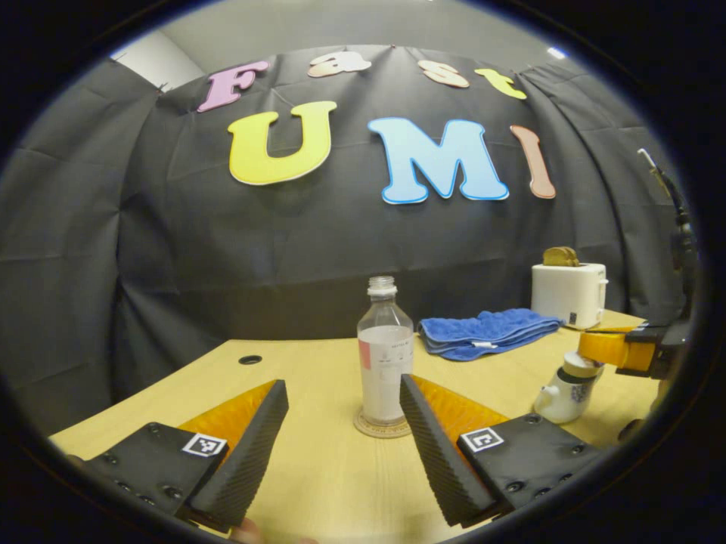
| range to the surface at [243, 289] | 0.567 m |
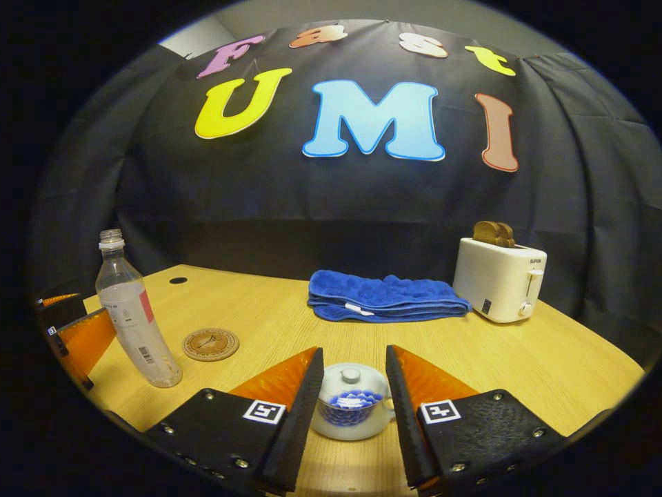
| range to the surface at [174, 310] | 0.363 m |
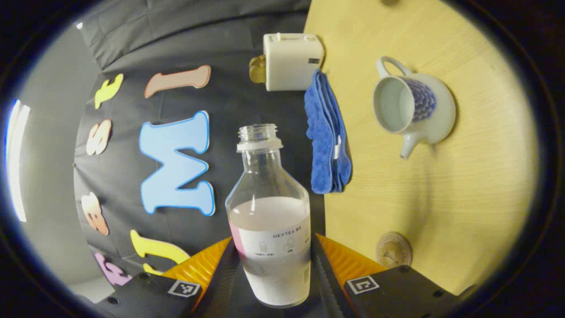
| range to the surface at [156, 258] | 0.428 m |
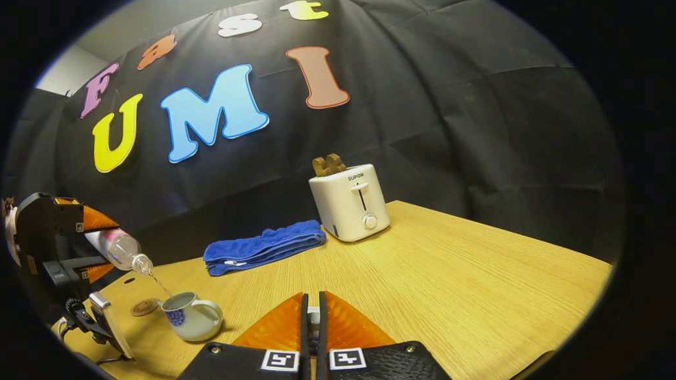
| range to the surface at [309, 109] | 0.680 m |
